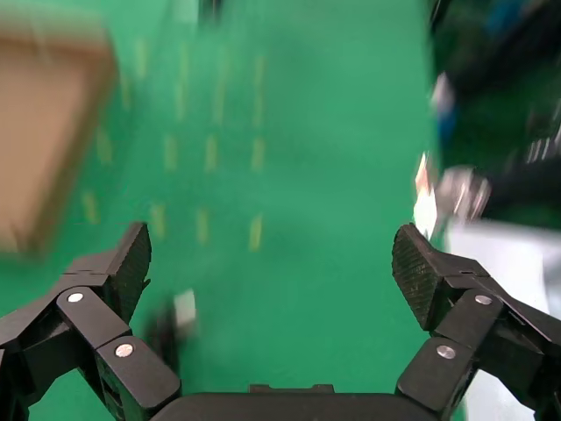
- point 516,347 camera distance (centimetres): 10
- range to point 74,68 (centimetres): 43
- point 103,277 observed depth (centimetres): 11
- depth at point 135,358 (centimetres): 8
